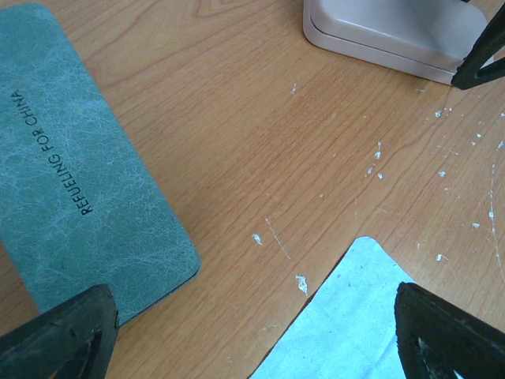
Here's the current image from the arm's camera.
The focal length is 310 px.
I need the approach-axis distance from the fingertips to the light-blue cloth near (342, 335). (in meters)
The light-blue cloth near (342, 335): 0.058 m.
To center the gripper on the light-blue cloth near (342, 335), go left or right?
Hmm, right.
